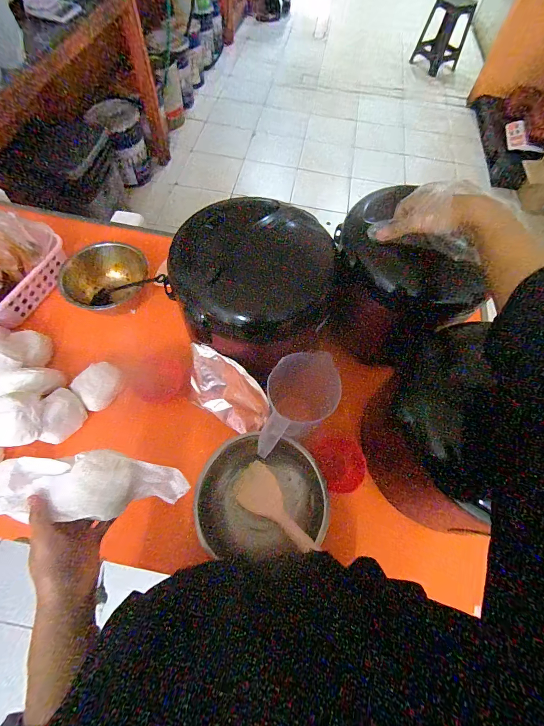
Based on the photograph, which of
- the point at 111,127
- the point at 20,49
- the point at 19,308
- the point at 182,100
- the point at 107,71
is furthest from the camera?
the point at 182,100

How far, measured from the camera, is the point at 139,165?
76.37 inches

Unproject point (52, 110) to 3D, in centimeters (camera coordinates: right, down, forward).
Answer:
(-93.0, -107.3, 133.7)

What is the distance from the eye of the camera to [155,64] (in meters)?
1.979

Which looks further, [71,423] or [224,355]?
[71,423]

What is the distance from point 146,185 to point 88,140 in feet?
1.935

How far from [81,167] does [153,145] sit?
567 mm

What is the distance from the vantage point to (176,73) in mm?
2088

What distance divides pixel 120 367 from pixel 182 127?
2457 millimetres

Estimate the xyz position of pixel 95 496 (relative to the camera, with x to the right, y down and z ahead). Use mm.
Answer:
(-218, 166, 391)

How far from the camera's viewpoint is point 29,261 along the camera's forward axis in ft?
2.021

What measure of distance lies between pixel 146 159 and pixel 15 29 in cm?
83.6

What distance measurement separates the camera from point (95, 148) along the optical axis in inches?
64.47

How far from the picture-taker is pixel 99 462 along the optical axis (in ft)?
1.309

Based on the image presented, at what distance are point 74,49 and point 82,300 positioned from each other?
4.617ft

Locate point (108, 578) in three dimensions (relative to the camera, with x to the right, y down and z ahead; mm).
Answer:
(-195, 257, 376)

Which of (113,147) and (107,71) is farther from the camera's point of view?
(113,147)

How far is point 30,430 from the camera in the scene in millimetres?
497

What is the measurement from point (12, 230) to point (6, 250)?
4.0 cm

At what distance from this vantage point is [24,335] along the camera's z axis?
633 mm

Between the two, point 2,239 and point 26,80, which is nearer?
point 2,239

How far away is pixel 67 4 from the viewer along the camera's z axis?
49.95 inches

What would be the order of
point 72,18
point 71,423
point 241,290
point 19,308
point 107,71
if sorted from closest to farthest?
point 241,290 → point 71,423 → point 19,308 → point 72,18 → point 107,71
